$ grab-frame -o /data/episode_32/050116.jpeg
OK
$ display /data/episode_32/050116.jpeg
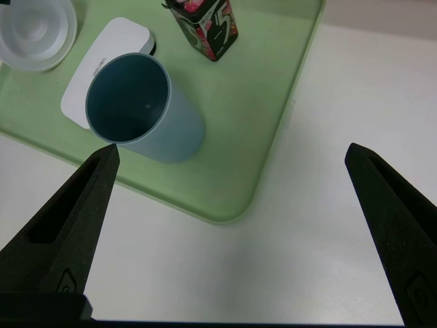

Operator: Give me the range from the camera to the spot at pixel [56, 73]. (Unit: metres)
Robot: around 0.374m
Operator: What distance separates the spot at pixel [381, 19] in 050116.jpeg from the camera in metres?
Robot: around 0.290m
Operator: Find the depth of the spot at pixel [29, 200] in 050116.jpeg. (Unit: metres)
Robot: around 0.351m
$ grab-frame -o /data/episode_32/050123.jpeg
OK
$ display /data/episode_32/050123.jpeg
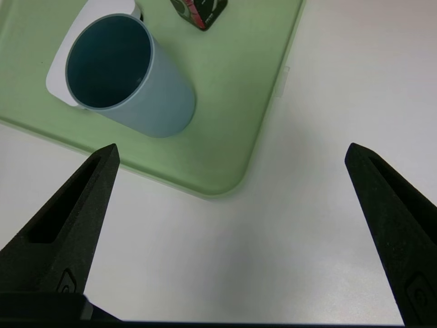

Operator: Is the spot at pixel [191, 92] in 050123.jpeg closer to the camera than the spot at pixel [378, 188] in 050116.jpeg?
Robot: nope
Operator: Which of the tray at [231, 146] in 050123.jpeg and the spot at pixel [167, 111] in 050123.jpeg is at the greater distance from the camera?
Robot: the tray at [231, 146] in 050123.jpeg
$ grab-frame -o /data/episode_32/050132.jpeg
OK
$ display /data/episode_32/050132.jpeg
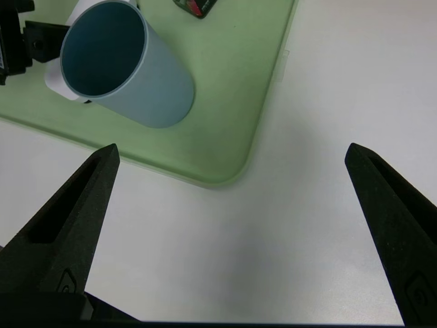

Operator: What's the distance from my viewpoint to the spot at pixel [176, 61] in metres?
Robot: around 0.245m
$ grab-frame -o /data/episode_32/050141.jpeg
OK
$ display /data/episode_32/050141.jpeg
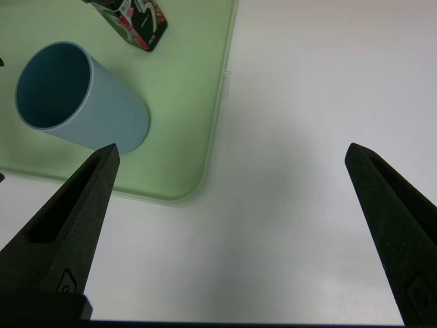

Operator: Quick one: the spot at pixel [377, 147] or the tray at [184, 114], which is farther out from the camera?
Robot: the tray at [184, 114]
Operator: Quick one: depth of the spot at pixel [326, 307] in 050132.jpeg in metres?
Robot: around 0.237m
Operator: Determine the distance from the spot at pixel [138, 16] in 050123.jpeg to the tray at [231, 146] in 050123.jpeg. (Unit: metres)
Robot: around 0.186m
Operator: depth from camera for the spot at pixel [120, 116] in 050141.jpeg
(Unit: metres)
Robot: around 0.251m
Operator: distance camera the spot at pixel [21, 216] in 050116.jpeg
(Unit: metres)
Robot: around 0.351m
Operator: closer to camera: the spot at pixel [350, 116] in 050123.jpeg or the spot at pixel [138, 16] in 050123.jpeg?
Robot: the spot at pixel [350, 116] in 050123.jpeg
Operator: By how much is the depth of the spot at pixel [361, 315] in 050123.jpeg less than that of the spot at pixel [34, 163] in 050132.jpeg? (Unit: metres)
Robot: 0.104m
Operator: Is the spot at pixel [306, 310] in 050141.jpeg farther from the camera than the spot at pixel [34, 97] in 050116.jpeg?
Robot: nope
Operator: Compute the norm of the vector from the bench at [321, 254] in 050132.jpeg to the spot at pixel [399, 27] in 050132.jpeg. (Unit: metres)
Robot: around 0.199m
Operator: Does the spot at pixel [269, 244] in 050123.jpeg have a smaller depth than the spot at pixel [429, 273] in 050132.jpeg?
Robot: nope
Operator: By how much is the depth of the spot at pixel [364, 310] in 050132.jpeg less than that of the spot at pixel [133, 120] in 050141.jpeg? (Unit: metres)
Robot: 0.042m
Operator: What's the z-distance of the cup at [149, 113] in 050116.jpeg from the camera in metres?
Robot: around 0.290m
